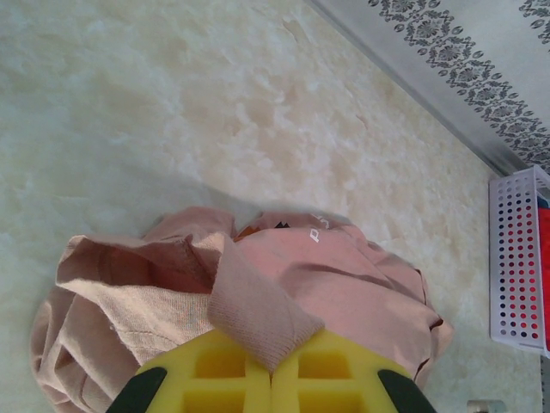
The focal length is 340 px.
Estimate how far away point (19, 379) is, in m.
0.232
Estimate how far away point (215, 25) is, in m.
0.373
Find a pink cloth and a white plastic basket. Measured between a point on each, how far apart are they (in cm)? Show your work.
Pink cloth: pixel (357, 292), depth: about 36.7 cm
White plastic basket: pixel (514, 245), depth: about 60.0 cm
Gap in the image plane: about 34.4 cm
Depth gap = 60.0 - 36.7 = 23.3 cm
Straight-line distance = sqrt(gap in the image plane^2 + depth gap^2) = sqrt(34.4^2 + 23.3^2) = 41.5 cm
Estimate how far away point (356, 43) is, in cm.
51.7
